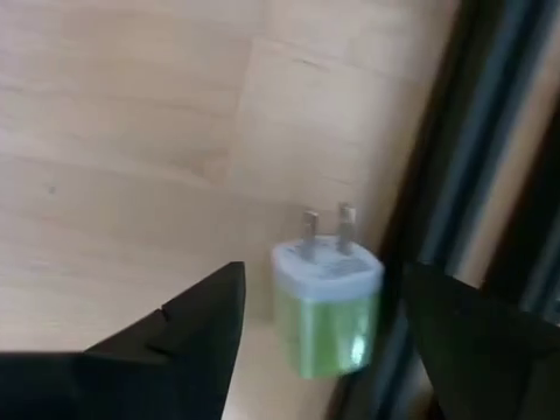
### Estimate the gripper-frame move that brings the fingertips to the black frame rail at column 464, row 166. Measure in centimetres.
Right: 4.4 centimeters / up: 2.9 centimeters / forward: 1.8 centimeters.

